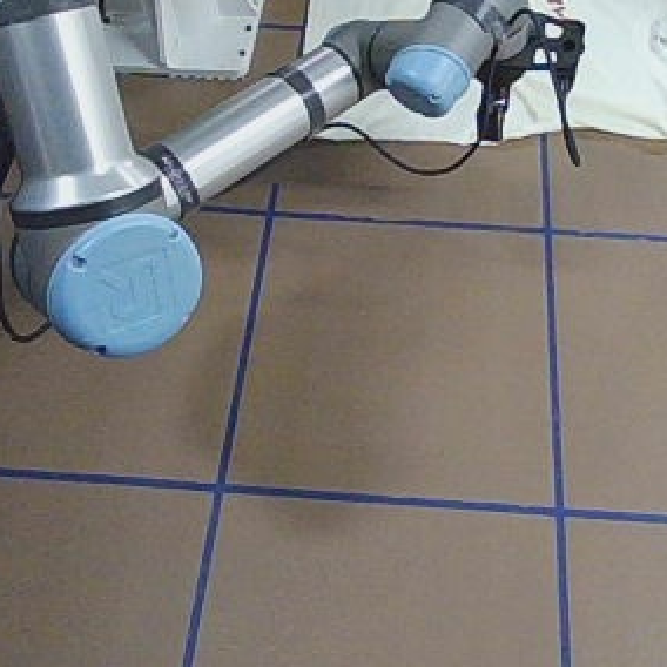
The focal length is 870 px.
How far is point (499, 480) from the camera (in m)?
1.027
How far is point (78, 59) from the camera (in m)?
0.624
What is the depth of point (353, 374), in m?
1.106
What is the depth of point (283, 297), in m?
1.173
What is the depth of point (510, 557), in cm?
97.7
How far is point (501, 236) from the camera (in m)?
1.232
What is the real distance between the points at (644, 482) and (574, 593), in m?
0.159
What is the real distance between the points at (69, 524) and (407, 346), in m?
0.455
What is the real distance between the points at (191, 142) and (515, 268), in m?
0.527
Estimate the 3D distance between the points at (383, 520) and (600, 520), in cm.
24.9
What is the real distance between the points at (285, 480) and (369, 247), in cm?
34.7
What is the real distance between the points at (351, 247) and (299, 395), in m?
0.234
